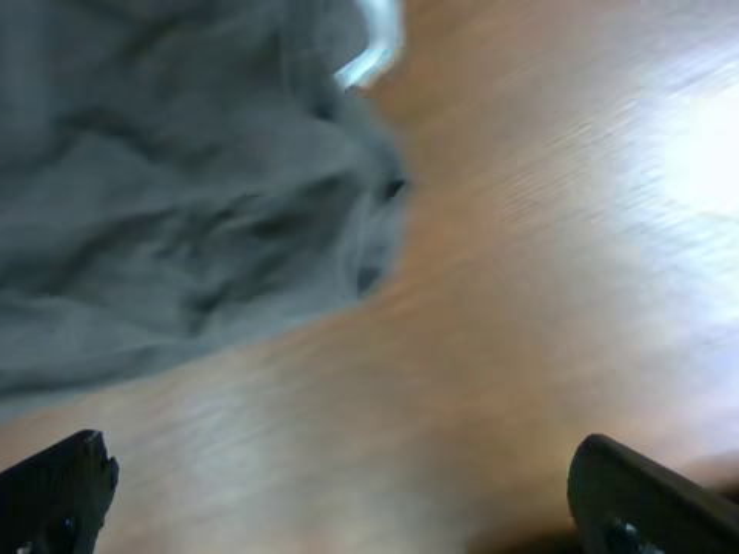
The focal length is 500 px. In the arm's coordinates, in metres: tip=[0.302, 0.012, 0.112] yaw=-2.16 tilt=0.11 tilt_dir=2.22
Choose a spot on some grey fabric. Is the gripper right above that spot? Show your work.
Grey fabric: at (116, 202)
Where the gripper would land: (352, 211)
Offset right in the image: about -0.096 m
Offset up in the image: about 0.002 m
Image right, in the arm's axes = (cos(yaw), sin(yaw)) = (cos(-2.16), sin(-2.16)) = (-0.556, -0.831)
Image up, in the arm's axes = (-sin(yaw), cos(yaw)) = (0.831, -0.556)
Move = offset right * image right + offset up * image up = -0.096 * (-0.556, -0.831) + 0.002 * (0.831, -0.556) = (0.055, 0.079) m
Goal = tip + move = (0.302, 0.012) + (0.055, 0.079) = (0.357, 0.091) m
Length of the move = sqrt(0.055^2 + 0.079^2) = 0.096 m
Lined up (within 0.02 m)? 0.096 >= 0.02, so no
